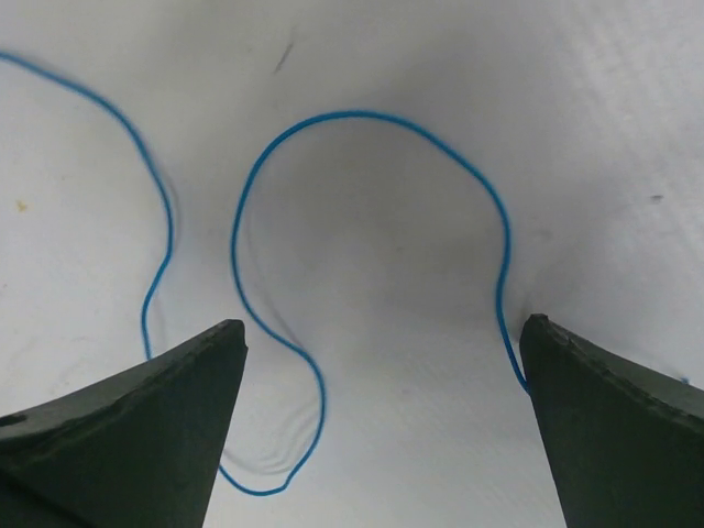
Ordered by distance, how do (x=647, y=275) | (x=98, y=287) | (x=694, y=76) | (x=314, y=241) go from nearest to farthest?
(x=694, y=76) → (x=647, y=275) → (x=314, y=241) → (x=98, y=287)

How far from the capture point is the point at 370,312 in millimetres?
164

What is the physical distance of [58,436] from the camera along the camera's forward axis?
68 millimetres

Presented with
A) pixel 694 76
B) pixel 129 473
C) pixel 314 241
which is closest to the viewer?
pixel 129 473

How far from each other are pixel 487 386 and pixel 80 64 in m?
0.17

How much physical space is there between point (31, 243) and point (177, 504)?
0.14 meters

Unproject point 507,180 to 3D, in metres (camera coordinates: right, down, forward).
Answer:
(0.045, -0.024, 0.133)

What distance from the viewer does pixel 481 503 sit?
18.4 centimetres

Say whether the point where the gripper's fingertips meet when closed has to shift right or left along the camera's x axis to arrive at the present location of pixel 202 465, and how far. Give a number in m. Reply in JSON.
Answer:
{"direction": "left", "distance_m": 0.046}

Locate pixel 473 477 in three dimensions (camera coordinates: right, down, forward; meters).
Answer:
(0.047, 0.083, 0.180)

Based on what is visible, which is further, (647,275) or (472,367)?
(472,367)

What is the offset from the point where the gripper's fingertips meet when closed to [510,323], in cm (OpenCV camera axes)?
(4.2, 0.0, 0.1)

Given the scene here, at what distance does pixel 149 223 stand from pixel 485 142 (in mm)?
120

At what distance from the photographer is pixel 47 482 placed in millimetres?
65

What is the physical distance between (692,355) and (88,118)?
0.684 feet

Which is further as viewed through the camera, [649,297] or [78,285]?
[78,285]

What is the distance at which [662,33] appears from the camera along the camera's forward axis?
10.9 cm

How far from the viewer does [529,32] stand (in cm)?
11.7

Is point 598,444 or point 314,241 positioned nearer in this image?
point 598,444

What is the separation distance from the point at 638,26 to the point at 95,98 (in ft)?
0.53

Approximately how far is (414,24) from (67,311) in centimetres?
17.7

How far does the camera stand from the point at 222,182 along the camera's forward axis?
16.0 centimetres

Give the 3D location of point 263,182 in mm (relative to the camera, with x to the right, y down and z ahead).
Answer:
(-28, -26, 155)

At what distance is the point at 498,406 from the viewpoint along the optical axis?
164 millimetres

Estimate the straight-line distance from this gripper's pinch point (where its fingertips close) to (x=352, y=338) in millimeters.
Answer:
24

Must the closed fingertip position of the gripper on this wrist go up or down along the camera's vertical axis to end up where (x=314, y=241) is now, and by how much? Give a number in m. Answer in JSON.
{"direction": "up", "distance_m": 0.027}

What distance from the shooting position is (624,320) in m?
0.14
